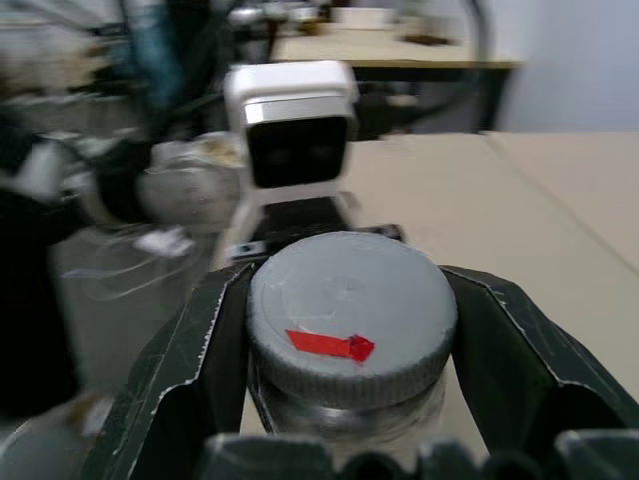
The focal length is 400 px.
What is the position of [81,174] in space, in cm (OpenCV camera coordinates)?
(-16.5, -4.7, 27.5)

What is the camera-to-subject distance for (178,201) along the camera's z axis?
0.26 meters

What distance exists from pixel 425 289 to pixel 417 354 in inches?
0.68

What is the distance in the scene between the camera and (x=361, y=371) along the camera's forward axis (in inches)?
2.78

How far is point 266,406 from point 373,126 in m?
0.12

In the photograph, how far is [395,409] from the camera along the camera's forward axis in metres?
0.08

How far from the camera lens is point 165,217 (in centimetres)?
27.2

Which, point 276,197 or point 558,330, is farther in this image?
point 276,197

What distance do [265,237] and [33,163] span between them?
21.1cm

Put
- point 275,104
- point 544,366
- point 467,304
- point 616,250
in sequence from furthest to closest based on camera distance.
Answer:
point 616,250
point 275,104
point 467,304
point 544,366

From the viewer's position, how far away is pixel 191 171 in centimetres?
25.1

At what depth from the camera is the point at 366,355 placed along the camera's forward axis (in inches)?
2.88

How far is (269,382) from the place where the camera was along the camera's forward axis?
7.9cm

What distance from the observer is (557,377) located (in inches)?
2.33

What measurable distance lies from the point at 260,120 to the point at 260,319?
0.08 meters

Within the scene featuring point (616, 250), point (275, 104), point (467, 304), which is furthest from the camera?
point (616, 250)

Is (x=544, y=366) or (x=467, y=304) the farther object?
(x=467, y=304)

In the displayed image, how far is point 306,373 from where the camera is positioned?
2.80 inches

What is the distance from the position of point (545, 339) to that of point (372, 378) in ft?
0.10

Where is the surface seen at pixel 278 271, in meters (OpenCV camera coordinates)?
(-0.008, 0.007, 0.091)

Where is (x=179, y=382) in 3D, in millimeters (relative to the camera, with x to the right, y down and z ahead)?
(-20, 21, 58)

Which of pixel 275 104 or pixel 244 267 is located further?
pixel 275 104

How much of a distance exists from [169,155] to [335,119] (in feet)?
0.51
